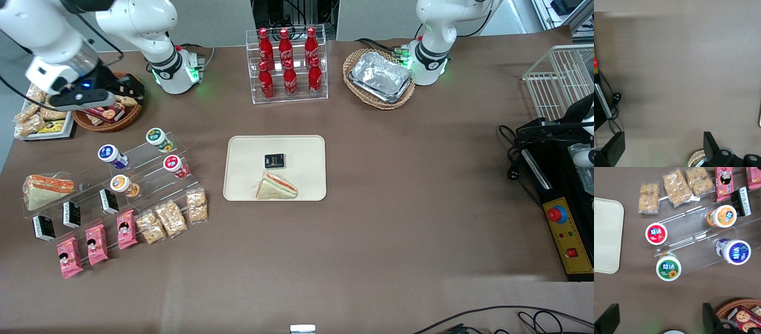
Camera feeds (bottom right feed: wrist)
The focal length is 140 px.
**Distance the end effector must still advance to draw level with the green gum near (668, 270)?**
6.1 in

